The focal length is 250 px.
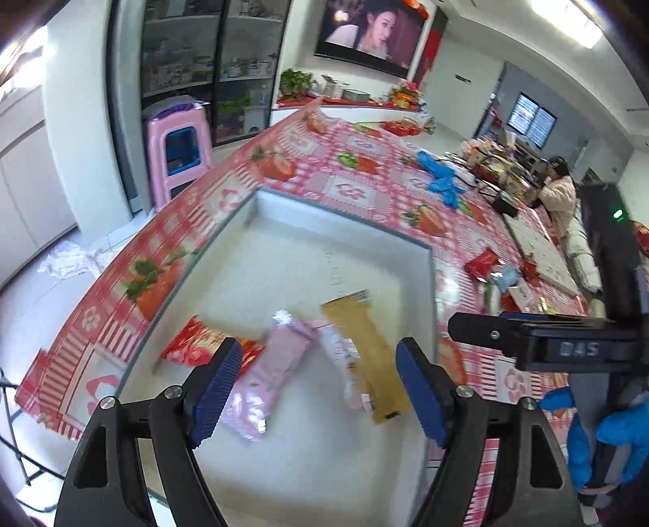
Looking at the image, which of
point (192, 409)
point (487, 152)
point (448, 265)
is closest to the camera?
point (192, 409)

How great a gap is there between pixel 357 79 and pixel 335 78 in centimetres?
35.4

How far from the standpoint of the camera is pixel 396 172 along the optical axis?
0.443 meters

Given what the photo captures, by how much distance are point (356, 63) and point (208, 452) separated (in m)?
2.777

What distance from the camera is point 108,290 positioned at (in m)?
0.134

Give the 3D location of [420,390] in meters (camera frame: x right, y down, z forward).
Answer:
(0.038, 0.042, 0.080)

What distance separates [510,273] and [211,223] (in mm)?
417

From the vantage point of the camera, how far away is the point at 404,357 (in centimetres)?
10.0

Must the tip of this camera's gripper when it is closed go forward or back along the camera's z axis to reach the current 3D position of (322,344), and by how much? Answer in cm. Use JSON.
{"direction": "forward", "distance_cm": 5.7}

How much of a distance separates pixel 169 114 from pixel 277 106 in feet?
3.156

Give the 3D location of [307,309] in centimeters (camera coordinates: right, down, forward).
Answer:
(-1.0, 2.8, 21.4)

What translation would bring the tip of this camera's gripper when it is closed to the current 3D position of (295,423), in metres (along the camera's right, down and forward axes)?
(-0.016, 0.068, 0.022)

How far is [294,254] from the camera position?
250 mm

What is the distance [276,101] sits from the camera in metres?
1.478

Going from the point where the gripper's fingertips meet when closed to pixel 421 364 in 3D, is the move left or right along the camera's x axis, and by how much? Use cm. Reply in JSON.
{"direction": "right", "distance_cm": 4.0}

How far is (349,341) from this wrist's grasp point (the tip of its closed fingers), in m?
0.044

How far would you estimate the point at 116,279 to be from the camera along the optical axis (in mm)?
141

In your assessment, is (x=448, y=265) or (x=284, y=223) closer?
(x=284, y=223)

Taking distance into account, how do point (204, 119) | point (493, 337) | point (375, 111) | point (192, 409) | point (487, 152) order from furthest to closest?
point (375, 111), point (487, 152), point (204, 119), point (493, 337), point (192, 409)

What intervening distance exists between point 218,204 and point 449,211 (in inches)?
14.87

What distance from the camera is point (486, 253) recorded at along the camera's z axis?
31.4cm

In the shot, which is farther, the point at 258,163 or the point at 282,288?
the point at 258,163

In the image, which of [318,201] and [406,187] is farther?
[406,187]

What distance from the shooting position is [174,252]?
20.0 centimetres

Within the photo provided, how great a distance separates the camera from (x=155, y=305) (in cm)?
17.5

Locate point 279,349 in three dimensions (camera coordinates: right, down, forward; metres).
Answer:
(-0.028, 0.051, 0.170)

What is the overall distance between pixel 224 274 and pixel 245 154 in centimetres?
17.1
